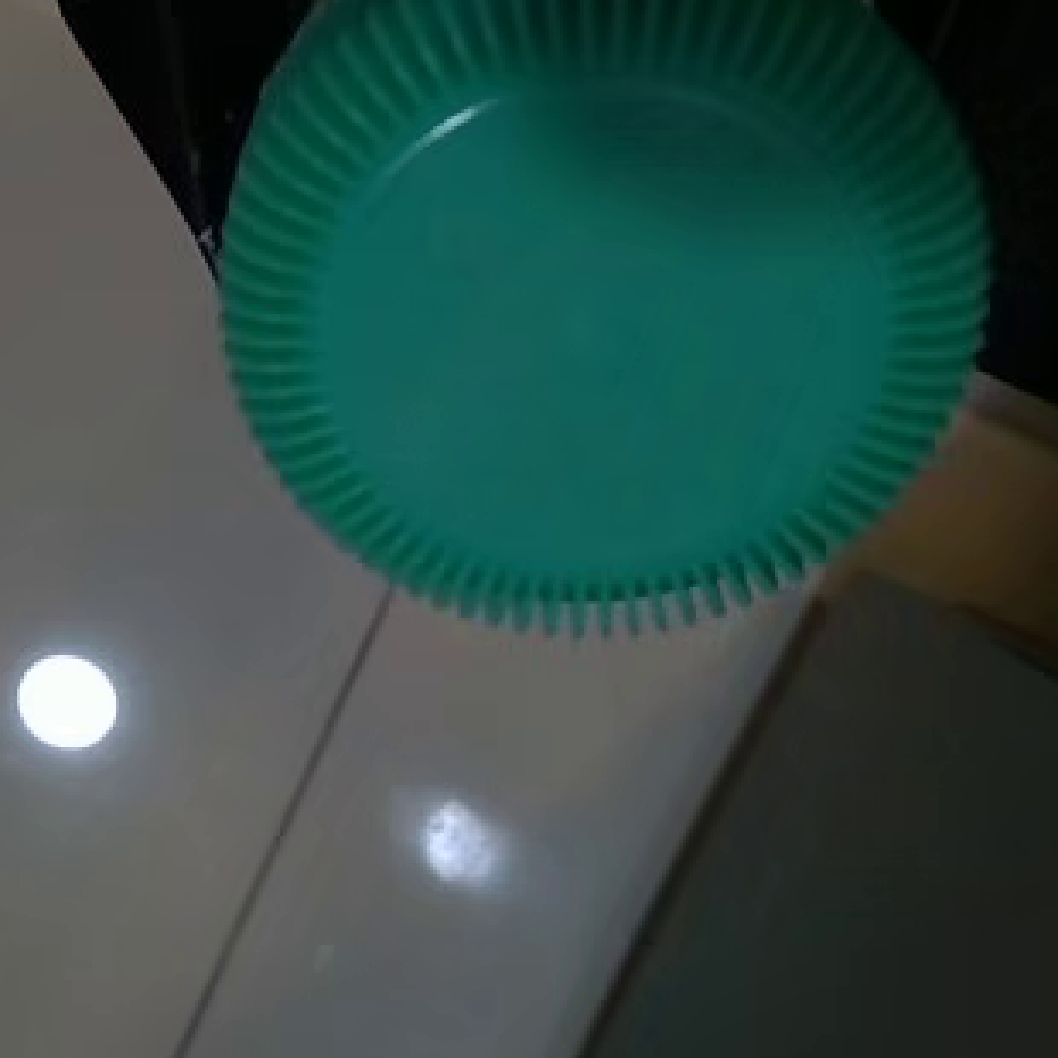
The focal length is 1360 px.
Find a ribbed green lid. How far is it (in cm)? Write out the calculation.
Location: (605, 250)
Edges: (226, 254), (984, 254)
Size in the image = 984 - 226 = 758 px
Real size ≈ 3.7 cm
Depth = focal length * real size / size in the image = 1360 * 3.7 / 758 = 6.6 cm
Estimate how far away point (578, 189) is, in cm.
6.1
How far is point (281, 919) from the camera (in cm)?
65.1
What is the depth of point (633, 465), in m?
0.069
